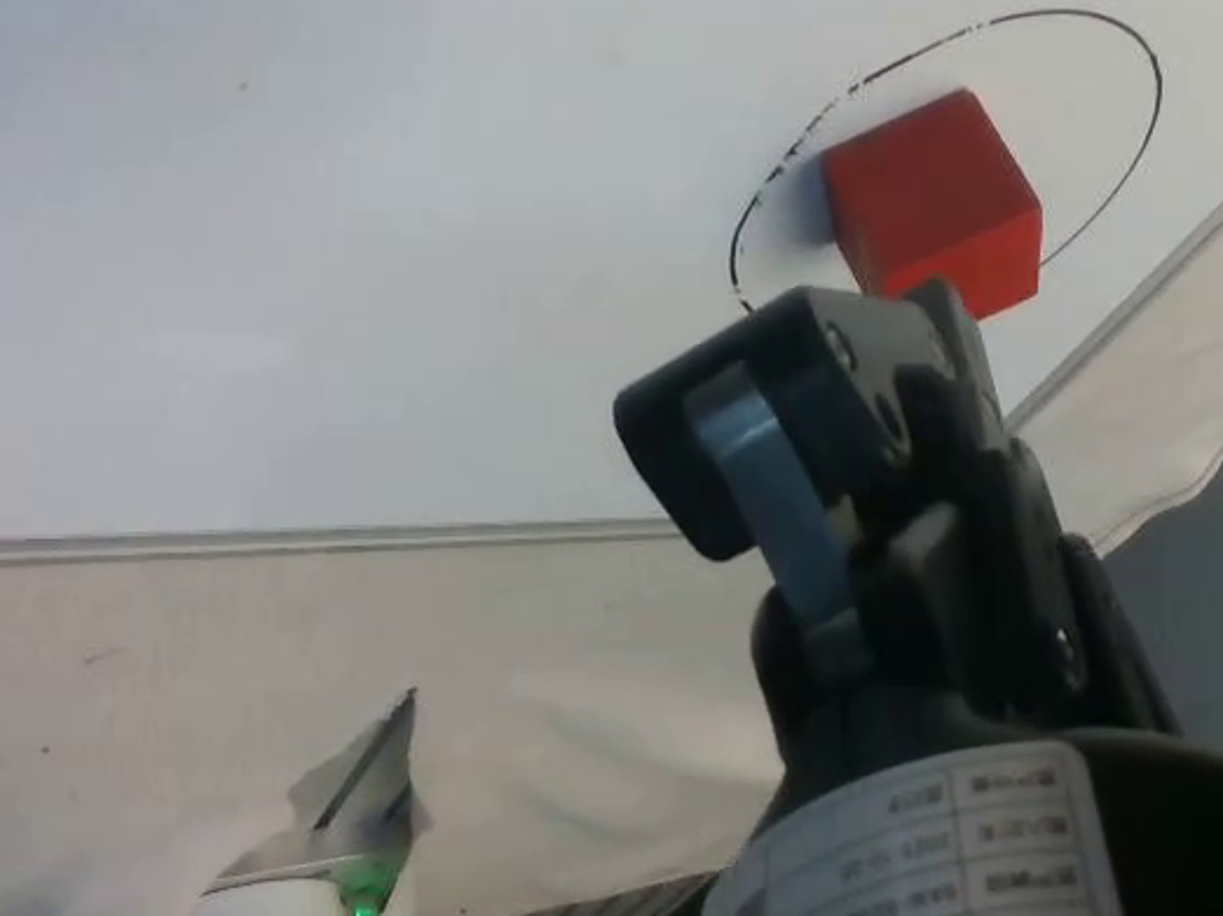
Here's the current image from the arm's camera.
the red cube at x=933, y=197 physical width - 6.1 cm.
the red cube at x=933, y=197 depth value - 41.9 cm.
